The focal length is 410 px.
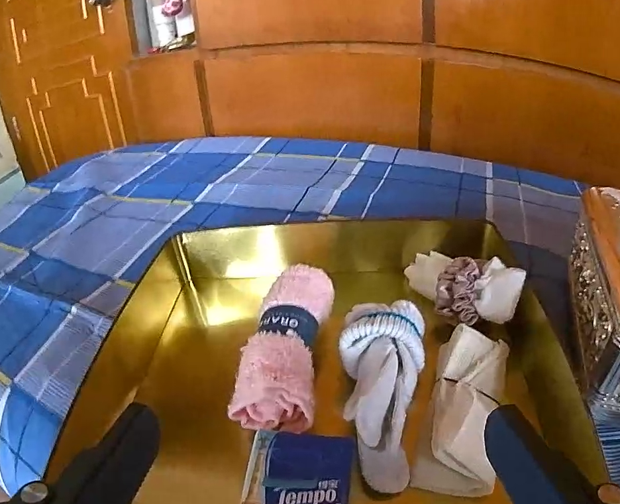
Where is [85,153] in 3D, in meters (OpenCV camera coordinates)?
(-0.860, -0.394, 1.368)

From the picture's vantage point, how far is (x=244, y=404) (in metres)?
0.203

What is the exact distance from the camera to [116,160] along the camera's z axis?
0.669 meters

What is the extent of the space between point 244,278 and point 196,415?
0.458 ft

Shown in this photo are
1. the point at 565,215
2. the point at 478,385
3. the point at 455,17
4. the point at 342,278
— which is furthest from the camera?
the point at 455,17

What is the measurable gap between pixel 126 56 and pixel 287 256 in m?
1.142

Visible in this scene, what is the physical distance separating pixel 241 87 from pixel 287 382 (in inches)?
22.26

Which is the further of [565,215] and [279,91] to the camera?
[279,91]

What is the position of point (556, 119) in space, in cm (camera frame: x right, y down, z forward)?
(34.3, -19.4, 47.6)

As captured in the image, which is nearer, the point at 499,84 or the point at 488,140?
the point at 499,84

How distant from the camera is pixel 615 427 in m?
0.189

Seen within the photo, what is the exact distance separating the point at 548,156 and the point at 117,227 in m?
0.592

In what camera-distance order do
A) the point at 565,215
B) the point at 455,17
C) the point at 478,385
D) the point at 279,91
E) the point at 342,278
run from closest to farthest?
the point at 478,385
the point at 342,278
the point at 565,215
the point at 455,17
the point at 279,91

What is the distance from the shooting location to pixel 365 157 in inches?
21.69

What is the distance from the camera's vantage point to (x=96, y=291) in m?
0.358

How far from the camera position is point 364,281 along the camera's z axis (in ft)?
1.101

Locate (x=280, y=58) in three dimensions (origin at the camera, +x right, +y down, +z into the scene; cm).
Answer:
(-4.7, -30.4, 58.8)

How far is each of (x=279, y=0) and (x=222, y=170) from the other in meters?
0.277

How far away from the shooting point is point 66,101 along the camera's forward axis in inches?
49.56

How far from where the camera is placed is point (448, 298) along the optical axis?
0.272 metres

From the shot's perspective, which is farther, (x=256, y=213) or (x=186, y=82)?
(x=186, y=82)

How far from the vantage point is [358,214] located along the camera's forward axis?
16.80 inches

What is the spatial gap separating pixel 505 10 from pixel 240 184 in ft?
1.403
